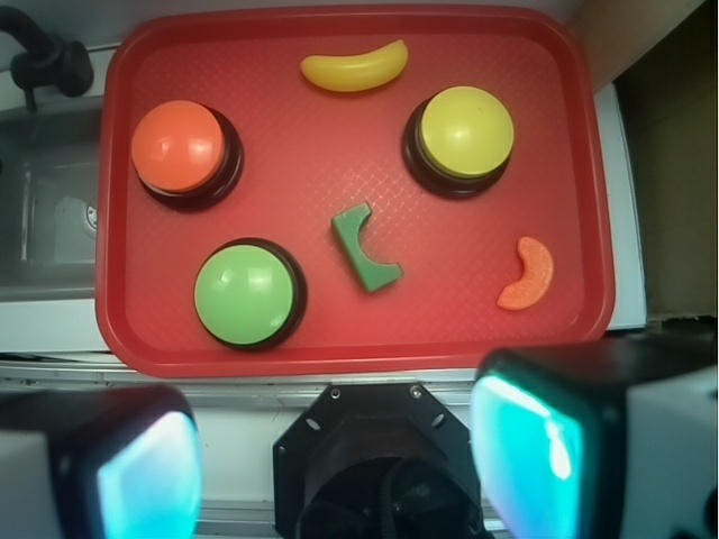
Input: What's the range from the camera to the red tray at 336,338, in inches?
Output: Approx. 11.4 inches
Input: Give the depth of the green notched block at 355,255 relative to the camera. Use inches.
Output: Approx. 11.0 inches
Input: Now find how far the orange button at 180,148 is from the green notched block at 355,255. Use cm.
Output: Approx. 15.1 centimetres
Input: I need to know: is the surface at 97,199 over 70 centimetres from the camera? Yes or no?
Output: No
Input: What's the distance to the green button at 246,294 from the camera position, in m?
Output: Approx. 0.250 metres
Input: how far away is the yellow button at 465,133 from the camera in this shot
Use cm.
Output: Approx. 27.1 centimetres
